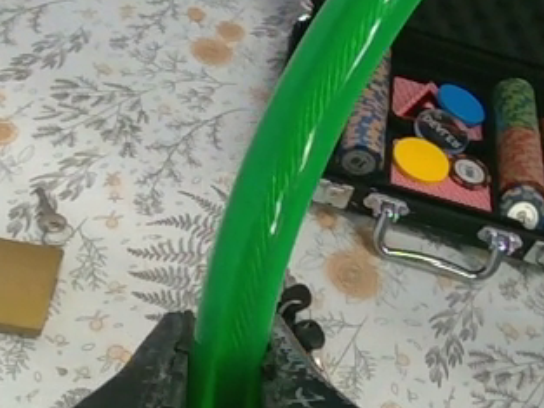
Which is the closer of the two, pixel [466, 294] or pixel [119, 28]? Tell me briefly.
The nearer one is pixel [466, 294].

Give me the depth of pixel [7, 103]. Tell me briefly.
I'd estimate 23.8 inches.

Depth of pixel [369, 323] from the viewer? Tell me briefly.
It's roughly 21.9 inches from the lens.

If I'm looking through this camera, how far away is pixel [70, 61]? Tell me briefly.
Pixel [70, 61] sits about 25.9 inches away.

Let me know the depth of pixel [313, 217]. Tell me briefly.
24.0 inches from the camera.

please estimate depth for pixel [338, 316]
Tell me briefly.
Around 21.8 inches.

